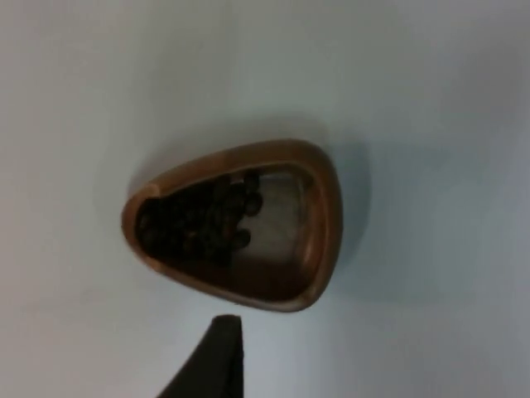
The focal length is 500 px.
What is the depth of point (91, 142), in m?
0.231
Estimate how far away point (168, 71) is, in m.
0.225
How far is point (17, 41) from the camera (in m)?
0.221
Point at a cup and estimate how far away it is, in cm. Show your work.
Pixel: (319, 225)
Opposite edges: (122, 225), (342, 225)
Apparent size = 342 - 122 = 220 px
Actual size ≈ 9.6 cm
Depth = focal length · actual size / apparent size = 500 · 9.6 / 220 = 21.8 cm
